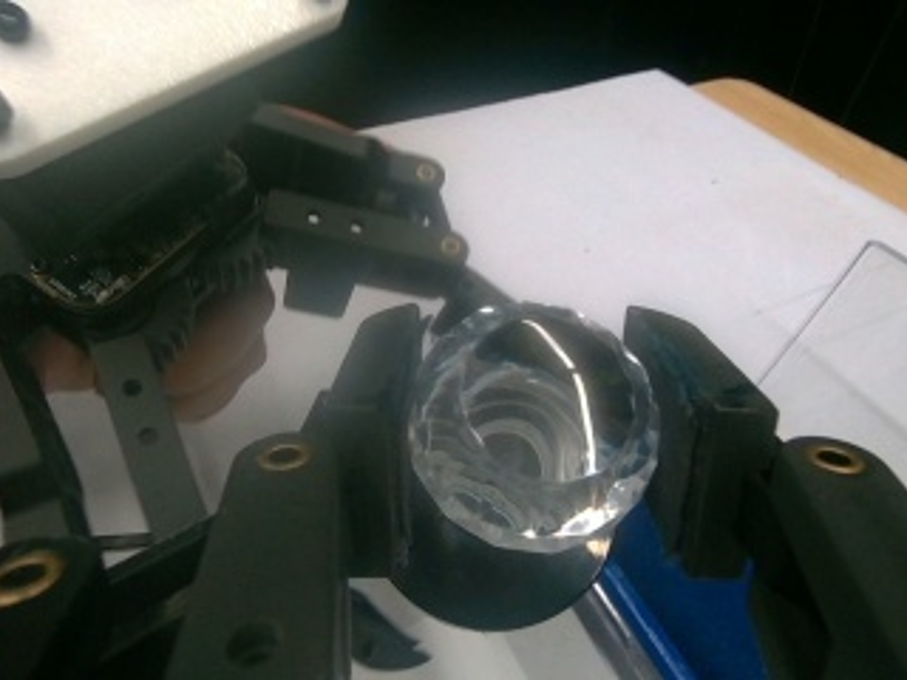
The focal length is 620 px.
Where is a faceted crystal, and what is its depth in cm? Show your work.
Pixel: (534, 409)
Opposite edges: (532, 307), (532, 551)
Size in pixels = 551 − 307 = 244 px
True size ≈ 3.4 cm
Distance = focal length × true size ÷ size in pixels = 620 × 3.4 ÷ 244 = 8.6 cm
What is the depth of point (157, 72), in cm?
10.3
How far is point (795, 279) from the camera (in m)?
0.33
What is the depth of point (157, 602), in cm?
6.4
